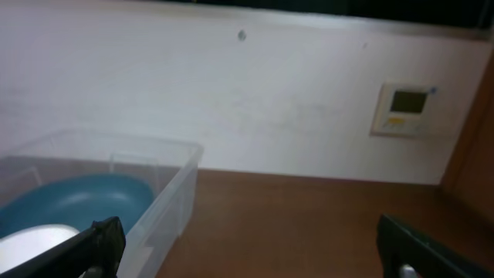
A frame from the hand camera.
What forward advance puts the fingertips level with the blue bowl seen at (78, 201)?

0.267 m

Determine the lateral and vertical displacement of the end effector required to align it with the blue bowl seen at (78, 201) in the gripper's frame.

left by 0.286 m, down by 0.203 m

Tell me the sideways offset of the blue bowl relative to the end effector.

left by 0.286 m

